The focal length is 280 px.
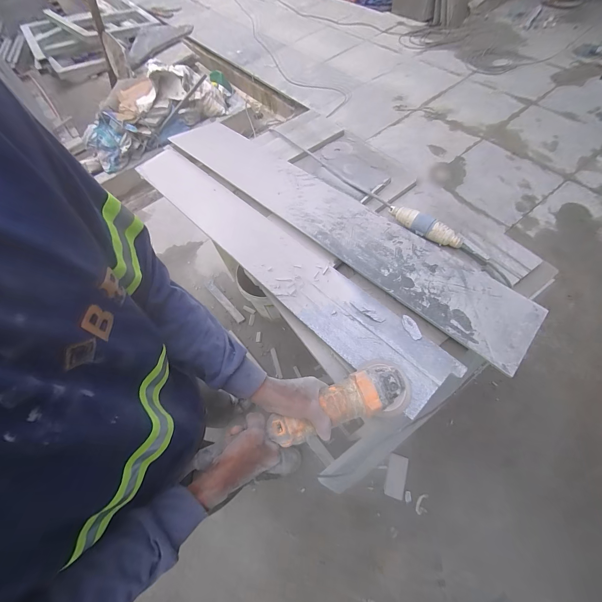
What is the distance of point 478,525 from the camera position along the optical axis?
41.18 inches

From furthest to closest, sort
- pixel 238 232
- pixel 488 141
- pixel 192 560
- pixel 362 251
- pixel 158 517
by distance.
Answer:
pixel 488 141, pixel 192 560, pixel 238 232, pixel 362 251, pixel 158 517

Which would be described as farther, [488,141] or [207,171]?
[488,141]

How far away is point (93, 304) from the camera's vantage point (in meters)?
0.235

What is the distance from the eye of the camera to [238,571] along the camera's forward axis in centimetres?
103.1

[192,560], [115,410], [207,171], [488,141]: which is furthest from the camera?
[488,141]

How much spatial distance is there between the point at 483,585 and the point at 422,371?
38.88 inches

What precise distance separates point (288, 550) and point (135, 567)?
101.2 centimetres

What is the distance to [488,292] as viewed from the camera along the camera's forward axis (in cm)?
63.2

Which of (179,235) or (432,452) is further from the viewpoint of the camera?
(179,235)

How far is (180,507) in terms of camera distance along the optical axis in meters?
0.343

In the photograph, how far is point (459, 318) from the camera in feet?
1.924

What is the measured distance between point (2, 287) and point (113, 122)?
2697 mm

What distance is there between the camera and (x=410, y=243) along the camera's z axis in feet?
2.345

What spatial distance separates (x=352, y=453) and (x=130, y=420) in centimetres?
65.8

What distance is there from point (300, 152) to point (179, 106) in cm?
193.5

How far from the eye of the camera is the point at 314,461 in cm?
117.4

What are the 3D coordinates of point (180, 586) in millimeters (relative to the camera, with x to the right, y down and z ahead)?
(-433, 1025, 1012)

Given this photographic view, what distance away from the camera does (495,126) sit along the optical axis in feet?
7.167

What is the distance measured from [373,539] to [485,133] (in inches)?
106.41

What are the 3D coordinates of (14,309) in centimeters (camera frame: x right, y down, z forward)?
(-17.8, 0.5, 17.6)

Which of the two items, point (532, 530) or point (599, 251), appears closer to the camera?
point (532, 530)

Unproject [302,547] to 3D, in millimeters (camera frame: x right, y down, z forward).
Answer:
(6, 925, 1057)
